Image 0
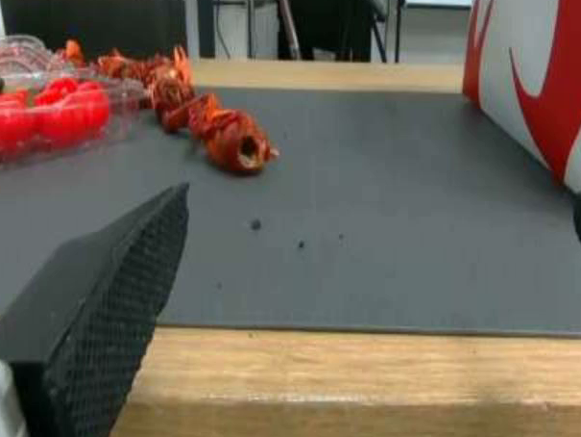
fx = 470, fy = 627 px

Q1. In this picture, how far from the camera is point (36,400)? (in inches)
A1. ~3 inches.

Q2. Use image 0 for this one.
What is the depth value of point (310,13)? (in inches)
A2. ~106 inches.

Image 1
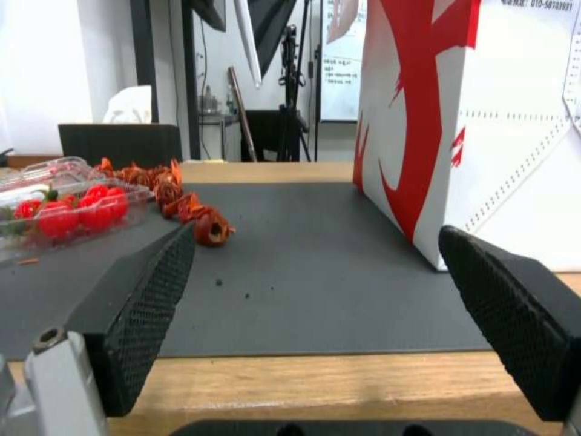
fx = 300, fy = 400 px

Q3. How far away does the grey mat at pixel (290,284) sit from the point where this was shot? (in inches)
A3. ~9 inches.

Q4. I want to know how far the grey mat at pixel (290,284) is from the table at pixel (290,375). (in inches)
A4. ~3 inches.

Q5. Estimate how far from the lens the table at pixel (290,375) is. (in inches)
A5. ~6 inches.

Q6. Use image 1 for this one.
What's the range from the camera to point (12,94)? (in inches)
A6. ~27 inches.

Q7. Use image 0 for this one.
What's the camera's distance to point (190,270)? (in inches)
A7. ~8 inches.

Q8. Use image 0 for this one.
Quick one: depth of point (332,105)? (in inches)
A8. ~18 inches.

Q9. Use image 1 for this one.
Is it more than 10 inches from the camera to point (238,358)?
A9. No.

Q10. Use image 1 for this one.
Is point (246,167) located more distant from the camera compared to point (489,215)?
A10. Yes.

